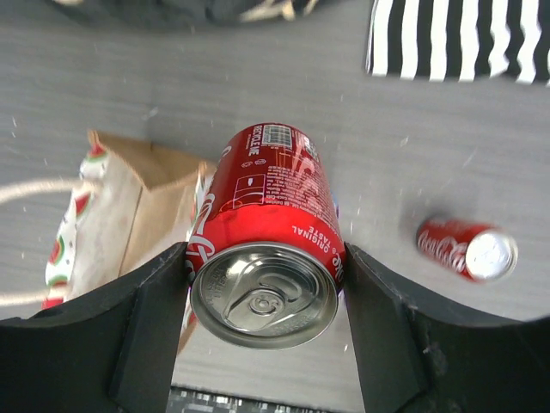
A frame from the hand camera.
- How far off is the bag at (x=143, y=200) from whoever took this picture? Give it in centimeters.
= 45.3
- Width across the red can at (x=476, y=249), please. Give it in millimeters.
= 59
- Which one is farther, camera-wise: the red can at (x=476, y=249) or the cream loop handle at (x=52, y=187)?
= cream loop handle
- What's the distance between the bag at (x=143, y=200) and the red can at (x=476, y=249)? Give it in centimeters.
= 40.3
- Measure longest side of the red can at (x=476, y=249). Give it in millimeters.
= 115
